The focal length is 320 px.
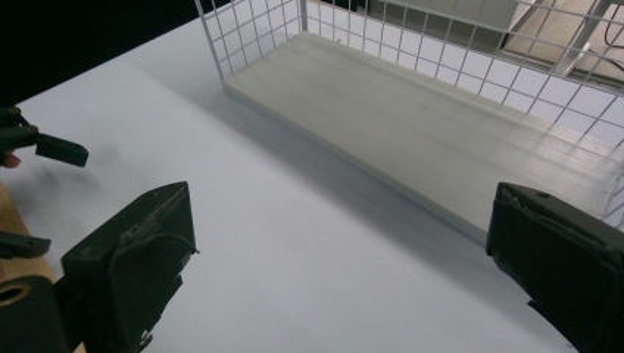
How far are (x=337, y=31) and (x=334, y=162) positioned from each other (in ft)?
0.823

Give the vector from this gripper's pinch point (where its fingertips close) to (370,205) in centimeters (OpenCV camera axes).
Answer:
(4.3, 1.9, 17.2)

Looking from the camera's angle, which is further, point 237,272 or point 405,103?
point 405,103

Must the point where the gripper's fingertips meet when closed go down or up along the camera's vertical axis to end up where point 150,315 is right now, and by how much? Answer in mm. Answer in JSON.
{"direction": "down", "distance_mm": 24}

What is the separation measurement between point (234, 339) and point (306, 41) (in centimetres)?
36.9

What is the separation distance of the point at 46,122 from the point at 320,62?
345mm

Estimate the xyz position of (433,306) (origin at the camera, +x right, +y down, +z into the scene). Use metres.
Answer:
(0.087, 0.093, 0.227)

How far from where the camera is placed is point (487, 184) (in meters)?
0.270

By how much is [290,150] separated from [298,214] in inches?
3.02

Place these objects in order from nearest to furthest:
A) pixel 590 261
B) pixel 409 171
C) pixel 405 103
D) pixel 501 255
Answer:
1. pixel 590 261
2. pixel 501 255
3. pixel 409 171
4. pixel 405 103

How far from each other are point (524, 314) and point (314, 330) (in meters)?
0.146

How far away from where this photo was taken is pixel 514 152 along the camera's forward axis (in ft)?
0.952

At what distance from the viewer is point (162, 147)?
1.141 ft

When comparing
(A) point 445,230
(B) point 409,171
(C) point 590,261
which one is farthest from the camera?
(B) point 409,171

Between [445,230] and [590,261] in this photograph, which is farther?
[445,230]

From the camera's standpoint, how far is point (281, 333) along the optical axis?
22.5cm

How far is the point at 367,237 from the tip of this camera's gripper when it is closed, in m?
0.163

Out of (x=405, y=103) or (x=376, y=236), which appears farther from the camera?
(x=405, y=103)

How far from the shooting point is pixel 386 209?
0.280m

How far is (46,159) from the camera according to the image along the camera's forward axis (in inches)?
13.66

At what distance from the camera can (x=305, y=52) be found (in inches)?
16.49

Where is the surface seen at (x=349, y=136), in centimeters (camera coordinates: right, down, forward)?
(3.8, -4.0, 31.6)

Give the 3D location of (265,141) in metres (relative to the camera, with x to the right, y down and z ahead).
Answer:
(-0.049, -0.036, 0.342)

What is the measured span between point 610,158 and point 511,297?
6.54 inches

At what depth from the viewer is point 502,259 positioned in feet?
0.281

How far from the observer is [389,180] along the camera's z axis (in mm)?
284

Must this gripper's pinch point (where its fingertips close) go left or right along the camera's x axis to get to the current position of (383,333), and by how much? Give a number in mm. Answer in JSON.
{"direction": "right", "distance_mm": 41}
